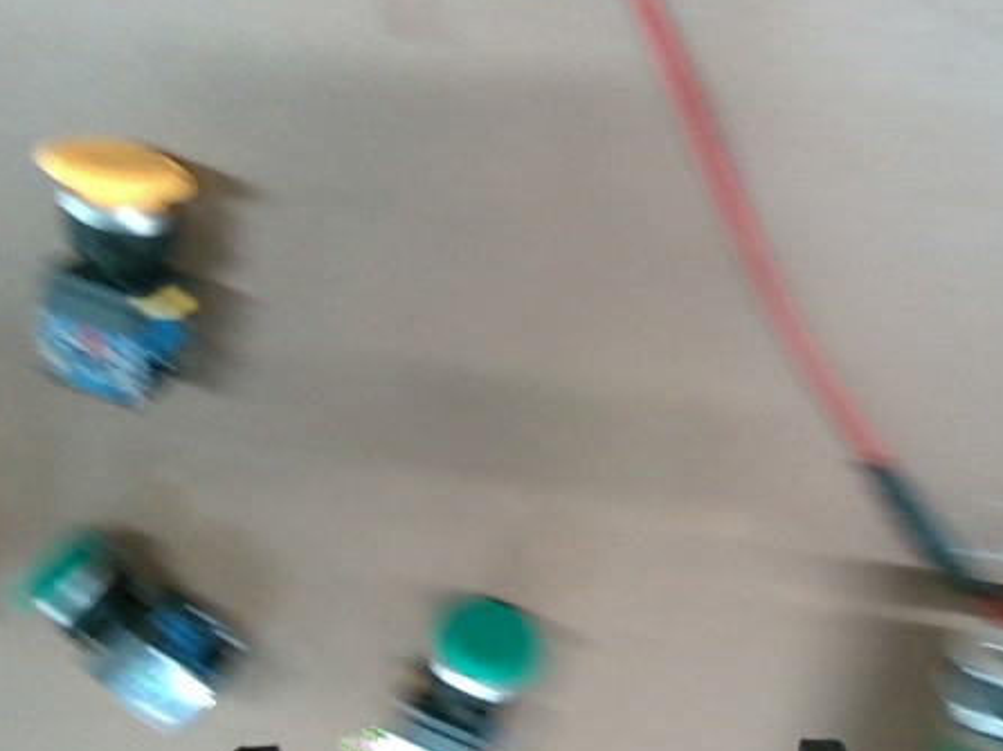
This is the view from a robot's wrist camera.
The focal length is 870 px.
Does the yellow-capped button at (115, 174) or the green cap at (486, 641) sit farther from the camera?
The green cap
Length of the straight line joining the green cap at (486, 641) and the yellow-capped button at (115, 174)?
19 cm
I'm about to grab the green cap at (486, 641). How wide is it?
4 cm
